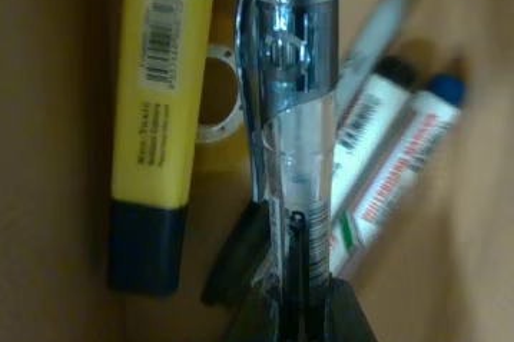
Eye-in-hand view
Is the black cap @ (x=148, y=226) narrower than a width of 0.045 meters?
yes
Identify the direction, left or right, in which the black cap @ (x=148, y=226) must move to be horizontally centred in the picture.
right
